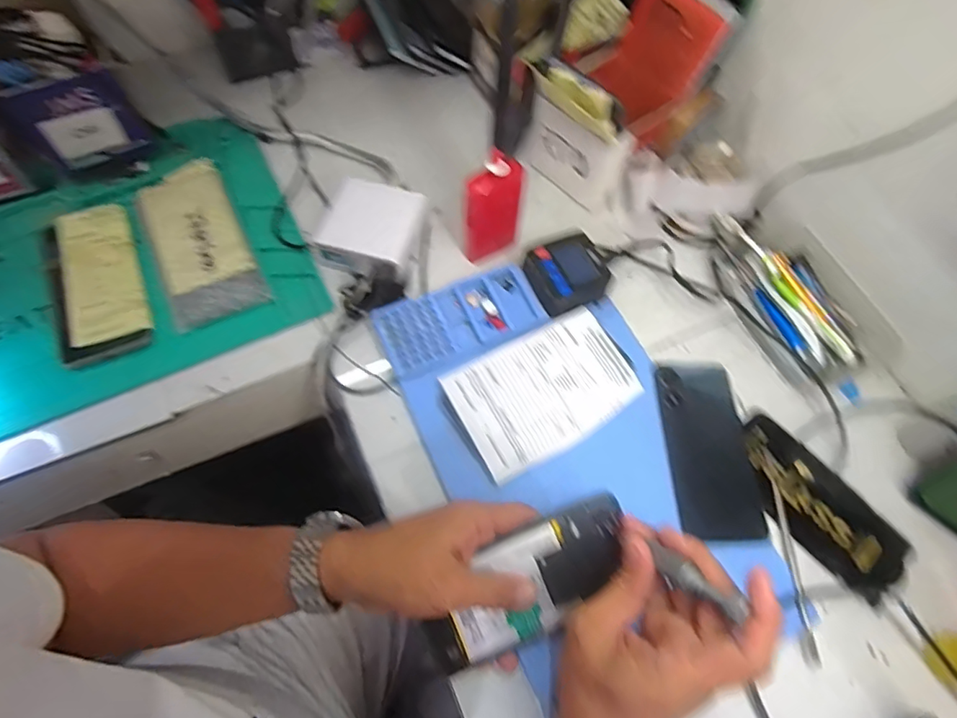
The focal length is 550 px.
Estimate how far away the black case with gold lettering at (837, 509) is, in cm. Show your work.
Edges: (743, 426), (903, 577)
Actual size across the line of sight ≈ 18.3 cm
Size in the image = √((903 − 743)² + (577 − 426)²) = 220 px
Depth = focal length × actual size ÷ size in the image = 550 × 18.3 ÷ 220 = 45.8 cm
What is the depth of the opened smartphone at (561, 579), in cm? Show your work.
Edges: (423, 626), (620, 530)
Actual size across the line of sight ≈ 15.6 cm
Size in the image = √((620 − 423)² + (626 − 530)²) = 219 px
Depth = focal length × actual size ÷ size in the image = 550 × 15.6 ÷ 219 = 39.2 cm
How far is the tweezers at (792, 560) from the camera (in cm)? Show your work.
Edges: (769, 475), (813, 667)
Actual size across the line of sight ≈ 15.8 cm
Size in the image = √((813 − 769)² + (667 − 475)²) = 197 px
Depth = focal length × actual size ÷ size in the image = 550 × 15.8 ÷ 197 = 44.1 cm
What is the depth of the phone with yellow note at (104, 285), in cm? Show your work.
Edges: (75, 211), (109, 359)
Actual size across the line of sight ≈ 14.3 cm
Size in the image = √((109 − 75)² + (359 − 211)²) = 152 px
Depth = focal length × actual size ÷ size in the image = 550 × 14.3 ÷ 152 = 51.7 cm
